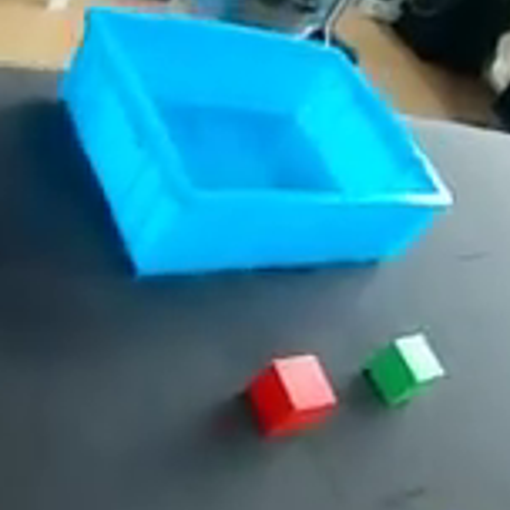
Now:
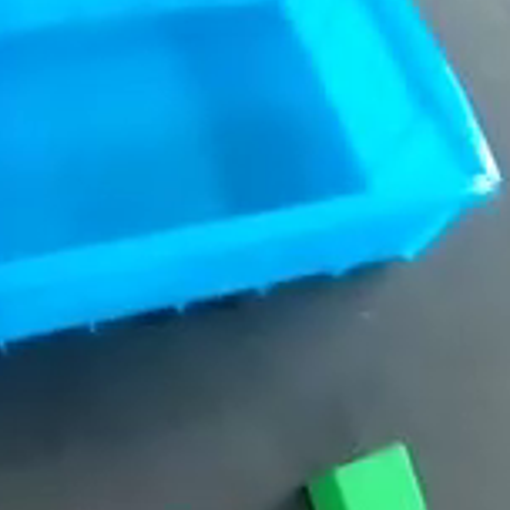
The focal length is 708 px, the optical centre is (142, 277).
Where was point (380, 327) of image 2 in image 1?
[381, 293]
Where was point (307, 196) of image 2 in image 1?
[329, 221]
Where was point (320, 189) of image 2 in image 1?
[335, 219]
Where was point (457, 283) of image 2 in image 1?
[413, 278]
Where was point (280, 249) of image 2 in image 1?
[350, 226]
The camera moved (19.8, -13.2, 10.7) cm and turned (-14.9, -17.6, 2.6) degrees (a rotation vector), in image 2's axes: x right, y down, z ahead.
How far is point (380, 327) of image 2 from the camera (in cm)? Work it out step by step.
Match in image 1: (381, 293)
Lens distortion: too large to triangulate
Estimated depth ≈ 27.8 cm
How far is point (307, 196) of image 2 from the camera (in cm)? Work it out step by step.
Match in image 1: (329, 221)
Lens distortion: small
With the camera's turn undone = (329, 221) rotated by (14.9, 17.6, -2.6) degrees = (606, -14)
Disparity in x = 606 - 307 = 299 px
Pixels from centre = 606 - 142 = 464 px
Depth = (focal length · move right - pixels from centre · move ahead) / disparity = (708 · 19.8 - 464 · 10.7) / 299 = (14018.4 - 4964.8) / 299 = 9053.6 / 299 = 30.3 cm
